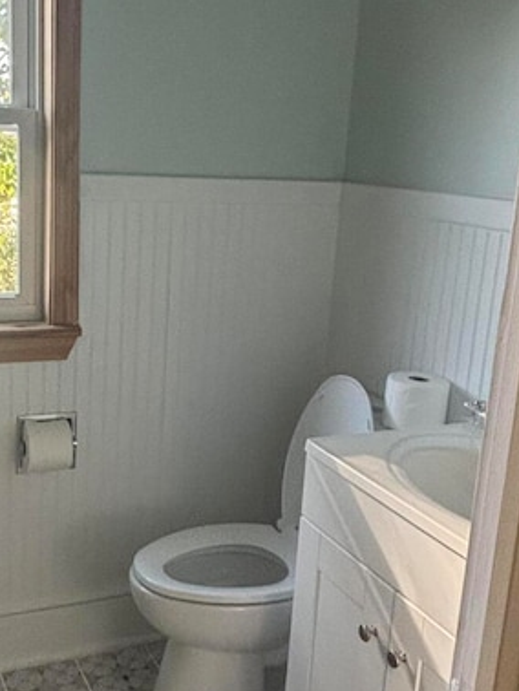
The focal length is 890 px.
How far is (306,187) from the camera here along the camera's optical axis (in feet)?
8.34

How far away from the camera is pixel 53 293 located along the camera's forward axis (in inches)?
88.0

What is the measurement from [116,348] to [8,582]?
701 mm

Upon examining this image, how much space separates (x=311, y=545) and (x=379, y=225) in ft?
3.18

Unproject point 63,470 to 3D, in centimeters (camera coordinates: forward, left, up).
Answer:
(235, 53, -34)

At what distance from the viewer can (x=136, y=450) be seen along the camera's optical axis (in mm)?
2460

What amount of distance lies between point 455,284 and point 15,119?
1.15 m

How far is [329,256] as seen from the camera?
8.64 feet

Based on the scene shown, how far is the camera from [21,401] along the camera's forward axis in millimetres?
2262

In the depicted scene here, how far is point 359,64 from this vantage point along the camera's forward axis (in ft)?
8.26

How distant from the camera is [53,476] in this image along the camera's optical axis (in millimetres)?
2352

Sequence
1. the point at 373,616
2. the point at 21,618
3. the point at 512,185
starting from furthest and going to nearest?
1. the point at 21,618
2. the point at 512,185
3. the point at 373,616

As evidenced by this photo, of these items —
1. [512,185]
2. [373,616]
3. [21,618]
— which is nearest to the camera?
[373,616]

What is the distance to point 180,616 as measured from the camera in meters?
2.01

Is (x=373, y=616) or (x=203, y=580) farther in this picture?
(x=203, y=580)

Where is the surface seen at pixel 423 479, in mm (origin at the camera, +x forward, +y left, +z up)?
(1780, -315, -263)

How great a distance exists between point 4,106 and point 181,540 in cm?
118

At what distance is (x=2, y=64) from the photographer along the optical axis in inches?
84.5

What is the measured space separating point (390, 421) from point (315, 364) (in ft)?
1.84

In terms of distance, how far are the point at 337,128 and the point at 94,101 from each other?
0.72 meters

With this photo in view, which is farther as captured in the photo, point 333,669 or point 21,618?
point 21,618

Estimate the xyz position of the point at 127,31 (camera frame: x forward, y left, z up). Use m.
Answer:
(2.21, 0.33, 0.78)

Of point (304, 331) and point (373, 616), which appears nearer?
point (373, 616)
